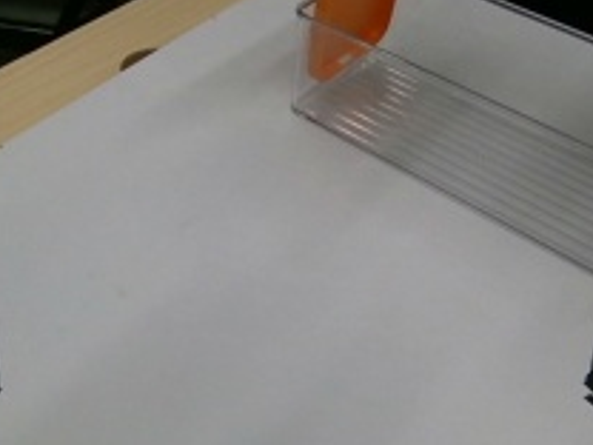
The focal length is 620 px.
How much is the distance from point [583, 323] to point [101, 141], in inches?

12.0

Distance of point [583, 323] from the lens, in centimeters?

33.7

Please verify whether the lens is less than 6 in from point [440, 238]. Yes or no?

no

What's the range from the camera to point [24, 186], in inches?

14.4

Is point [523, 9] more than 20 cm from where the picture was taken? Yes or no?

yes

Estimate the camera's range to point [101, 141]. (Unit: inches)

15.7

